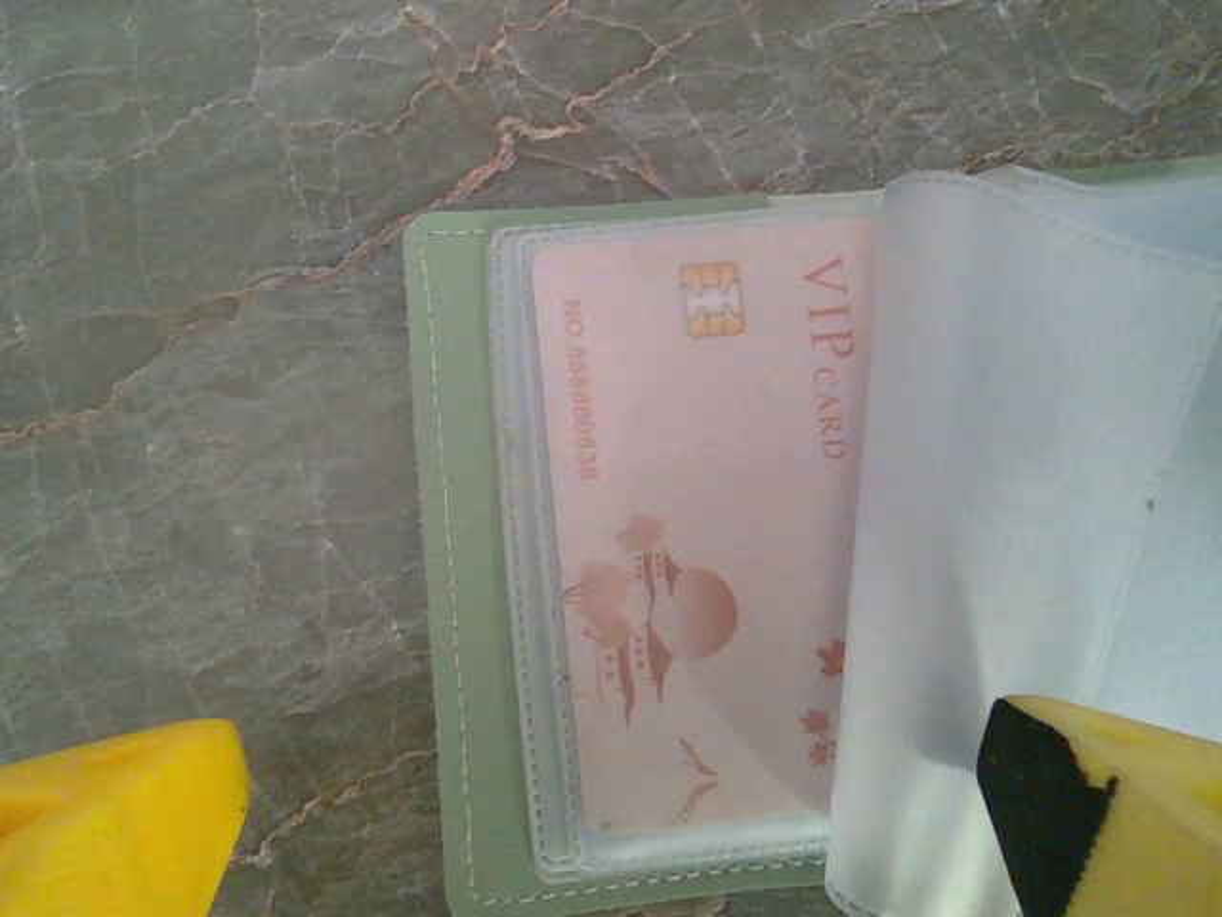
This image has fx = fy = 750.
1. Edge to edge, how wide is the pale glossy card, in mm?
43 mm.
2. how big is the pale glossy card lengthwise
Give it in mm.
87 mm.
